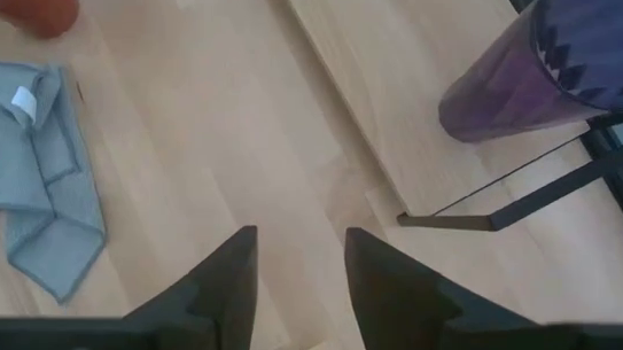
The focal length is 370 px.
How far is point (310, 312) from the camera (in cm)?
39.7
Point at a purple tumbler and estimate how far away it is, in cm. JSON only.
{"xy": [552, 76], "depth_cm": 21.5}
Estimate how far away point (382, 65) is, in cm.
37.7
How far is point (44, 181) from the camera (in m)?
0.41
